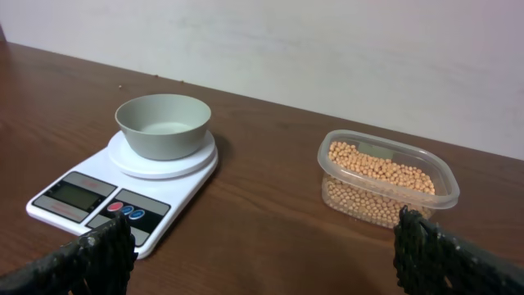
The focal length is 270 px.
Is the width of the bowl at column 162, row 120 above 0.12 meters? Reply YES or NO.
NO
